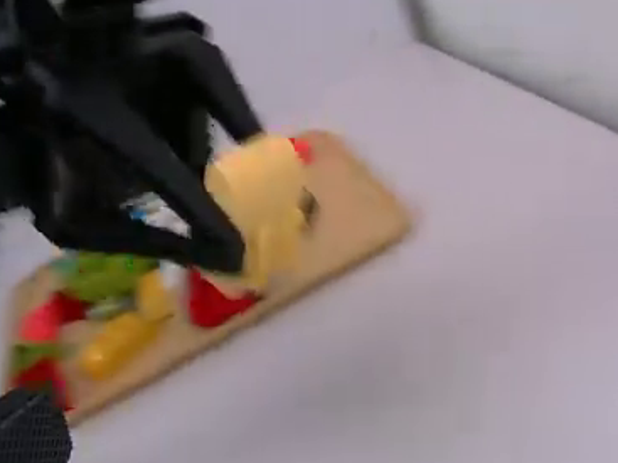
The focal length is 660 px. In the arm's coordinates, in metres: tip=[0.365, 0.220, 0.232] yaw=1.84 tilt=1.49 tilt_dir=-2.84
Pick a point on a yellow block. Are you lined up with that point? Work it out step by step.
Yellow block: at (258, 194)
Going straight down, the gripper lands: below the image
Gap right in the image ≈ -0.053 m
Gap up in the image ≈ 0.125 m
Image right, in the arm's axes = (cos(yaw), sin(yaw)) = (cos(1.84), sin(1.84)) = (-0.266, 0.964)
Image up, in the arm's axes = (-sin(yaw), cos(yaw)) = (-0.964, -0.266)
Move = gap right × image right + gap up × image up = -0.053 × (-0.266, 0.964) + 0.125 × (-0.964, -0.266) = (-0.106, -0.084) m
Target = tip + move = (0.365, 0.220) + (-0.106, -0.084) = (0.259, 0.136) m
Distance to move = √((-0.106)² + (-0.084)²) = 0.135 m
Lined up (within 0.02 m)? 0.135 ≥ 0.02, so no
